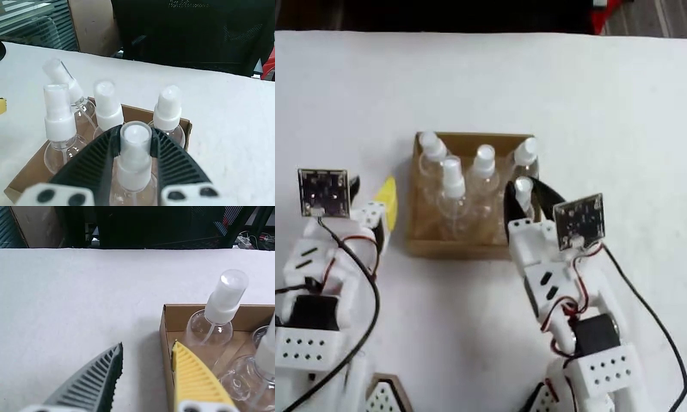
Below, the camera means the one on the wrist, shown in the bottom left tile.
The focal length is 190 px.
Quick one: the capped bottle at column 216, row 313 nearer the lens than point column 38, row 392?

yep

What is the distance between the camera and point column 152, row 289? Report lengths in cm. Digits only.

35.5

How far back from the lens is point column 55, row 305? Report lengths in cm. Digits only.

32.4

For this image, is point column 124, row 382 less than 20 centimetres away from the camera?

nope

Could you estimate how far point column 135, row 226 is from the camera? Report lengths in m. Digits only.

0.607

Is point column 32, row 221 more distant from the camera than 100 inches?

nope

